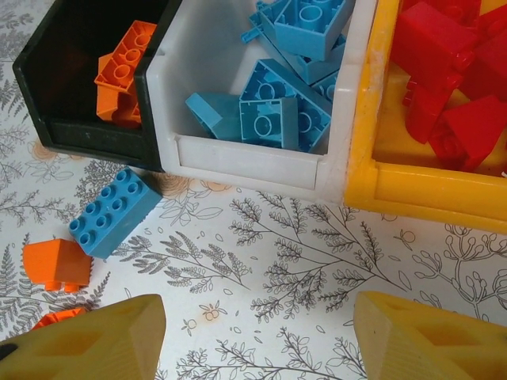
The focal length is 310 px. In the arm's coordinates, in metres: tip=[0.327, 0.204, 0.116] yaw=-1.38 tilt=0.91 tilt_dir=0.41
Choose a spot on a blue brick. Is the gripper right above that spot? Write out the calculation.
Blue brick: pixel (125, 201)
Spot straight below the gripper: (304, 320)
Gap right in the picture ≈ -0.119 m
Gap up in the picture ≈ 0.082 m
Picture right, in the arm's axes = (cos(yaw), sin(yaw)) = (cos(-1.38), sin(-1.38)) = (0.190, -0.982)
Picture up, in the arm's axes = (-sin(yaw), cos(yaw)) = (0.982, 0.190)
Move = gap right × picture right + gap up × picture up = -0.119 × (0.190, -0.982) + 0.082 × (0.982, 0.190) = (0.058, 0.132) m
Target = tip + move = (0.327, 0.204) + (0.058, 0.132) = (0.385, 0.336) m
Length of the move = √(0.058² + 0.132²) = 0.144 m
Lined up (within 0.02 m)? 0.144 ≥ 0.02, so no
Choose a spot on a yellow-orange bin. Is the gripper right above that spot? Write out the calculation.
Yellow-orange bin: pixel (397, 177)
Spot straight below the gripper: (304, 320)
Gap right in the picture ≈ 0.059 m
Gap up in the picture ≈ 0.064 m
Picture right, in the arm's axes = (cos(yaw), sin(yaw)) = (cos(-1.38), sin(-1.38)) = (0.190, -0.982)
Picture up, in the arm's axes = (-sin(yaw), cos(yaw)) = (0.982, 0.190)
Move = gap right × picture right + gap up × picture up = 0.059 × (0.190, -0.982) + 0.064 × (0.982, 0.190) = (0.074, -0.046) m
Target = tip + move = (0.327, 0.204) + (0.074, -0.046) = (0.401, 0.158) m
Length of the move = √(0.074² + (-0.046)²) = 0.087 m
Lined up (within 0.02 m)? 0.087 ≥ 0.02, so no
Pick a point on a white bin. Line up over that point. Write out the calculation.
White bin: pixel (203, 55)
Spot straight below the gripper: (304, 320)
Gap right in the picture ≈ -0.048 m
Gap up in the picture ≈ 0.168 m
Picture right, in the arm's axes = (cos(yaw), sin(yaw)) = (cos(-1.38), sin(-1.38)) = (0.190, -0.982)
Picture up, in the arm's axes = (-sin(yaw), cos(yaw)) = (0.982, 0.190)
Move = gap right × picture right + gap up × picture up = -0.048 × (0.190, -0.982) + 0.168 × (0.982, 0.190) = (0.156, 0.079) m
Target = tip + move = (0.327, 0.204) + (0.156, 0.079) = (0.483, 0.283) m
Length of the move = √(0.156² + 0.079²) = 0.175 m
Lined up before the move (within 0.02 m)? 0.175 ≥ 0.02, so no
